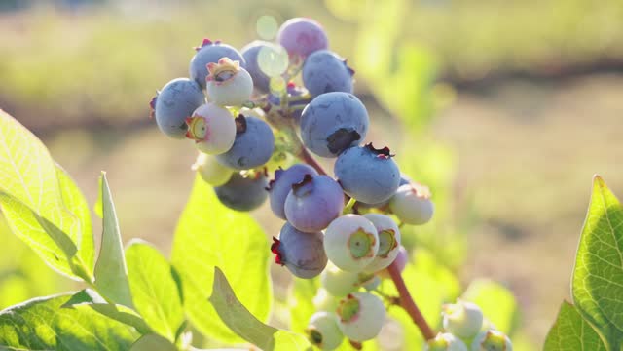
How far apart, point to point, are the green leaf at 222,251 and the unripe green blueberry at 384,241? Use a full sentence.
Between the green leaf at 222,251 and the unripe green blueberry at 384,241, the distance is 6.7 cm.
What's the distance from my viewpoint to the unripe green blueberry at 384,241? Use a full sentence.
The unripe green blueberry at 384,241 sits 25.3 cm from the camera.
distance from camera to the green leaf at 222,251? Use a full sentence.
Along the camera's viewing axis, the green leaf at 222,251 is 30.6 cm out.
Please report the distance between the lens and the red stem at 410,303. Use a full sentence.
The red stem at 410,303 has a depth from the camera of 27.5 cm.
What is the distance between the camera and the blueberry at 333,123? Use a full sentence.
From the lens, the blueberry at 333,123 is about 25.6 cm away.
